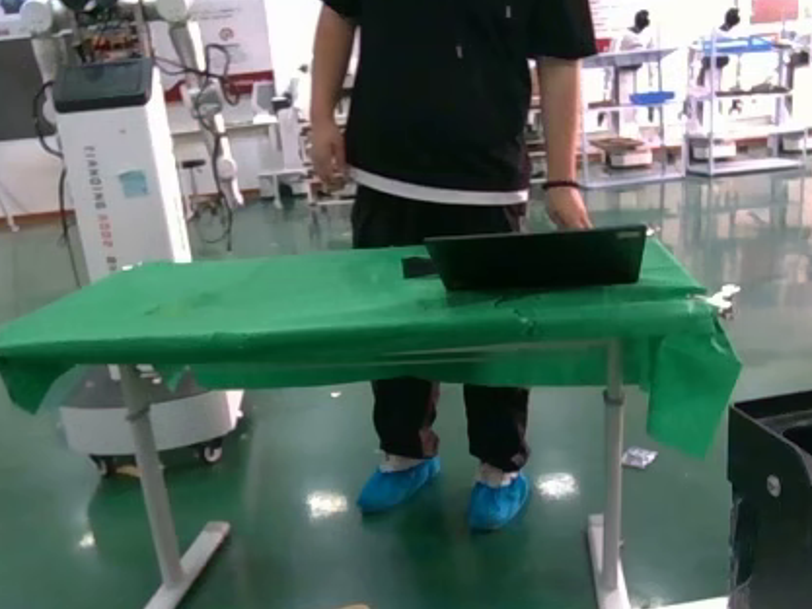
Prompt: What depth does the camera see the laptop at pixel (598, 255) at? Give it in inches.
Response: about 45.7 inches

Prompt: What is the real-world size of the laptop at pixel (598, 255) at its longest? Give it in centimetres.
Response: about 32.6 centimetres

